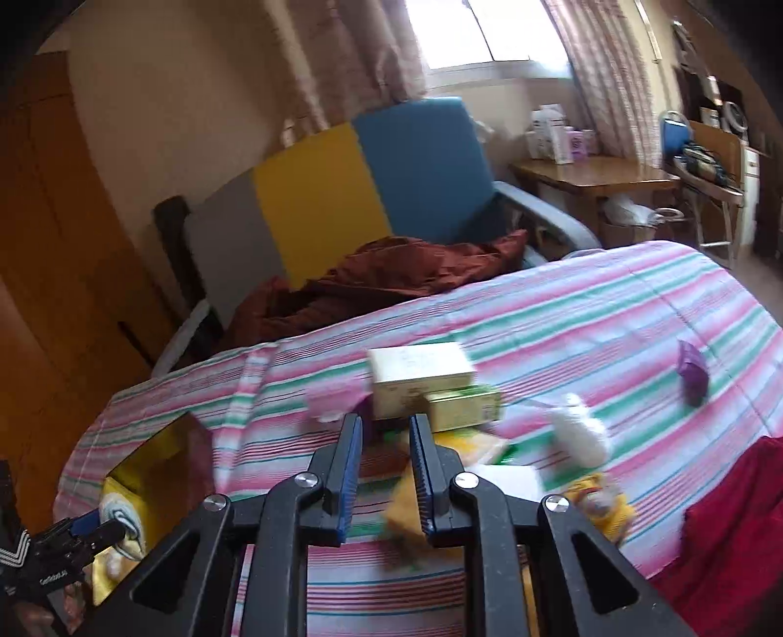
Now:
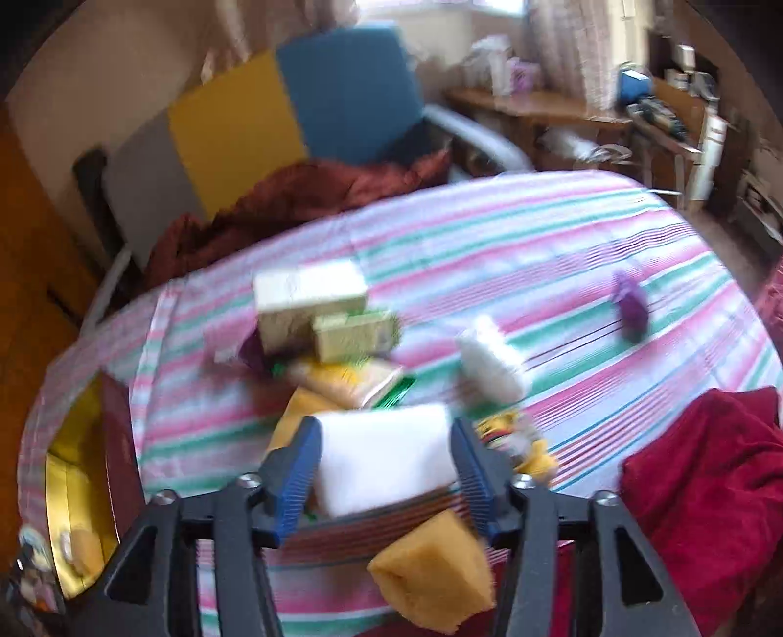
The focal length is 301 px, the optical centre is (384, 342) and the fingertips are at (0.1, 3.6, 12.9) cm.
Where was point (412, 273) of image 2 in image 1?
[505, 353]
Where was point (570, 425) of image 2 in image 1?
[645, 482]
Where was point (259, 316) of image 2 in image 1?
[374, 387]
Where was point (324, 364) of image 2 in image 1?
[436, 433]
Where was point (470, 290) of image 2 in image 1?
[557, 368]
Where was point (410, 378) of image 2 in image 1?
[512, 447]
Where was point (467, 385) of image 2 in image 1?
[560, 453]
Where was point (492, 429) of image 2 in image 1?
[583, 488]
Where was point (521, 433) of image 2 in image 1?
[606, 489]
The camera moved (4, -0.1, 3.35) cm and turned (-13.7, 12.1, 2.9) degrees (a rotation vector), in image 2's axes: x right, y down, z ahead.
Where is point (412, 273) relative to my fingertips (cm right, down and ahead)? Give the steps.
Same point in image 1: (505, 353)
Lens distortion: too large to triangulate
Depth ≈ 32.2 cm
Right of the camera = (x - centre x) × depth / focal length = (412 - 384) × 32.2 / 301 = 3.0 cm
Down from the camera = (y - centre y) × depth / focal length = (273 - 342) × 32.2 / 301 = -7.4 cm
From the fingertips = (right, down, depth) - fingertips = (3.0, -7.4, 32.2) - (0.1, 3.6, 12.9) = (2.9, -11.0, 19.3) cm
Would closing now pinch that exact spot? no
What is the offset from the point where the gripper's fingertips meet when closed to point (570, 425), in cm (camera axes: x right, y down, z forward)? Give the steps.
Same point in image 1: (645, 482)
Lens distortion: too large to triangulate
Depth ≈ 19.7 cm
Right of the camera ≈ 14.6 cm
Down from the camera ≈ 6.5 cm
From the fingertips = (right, down, depth) - fingertips = (14.6, 6.5, 19.7) - (0.1, 3.6, 12.9) = (14.5, 2.9, 6.8) cm
Would closing now pinch that exact spot? no
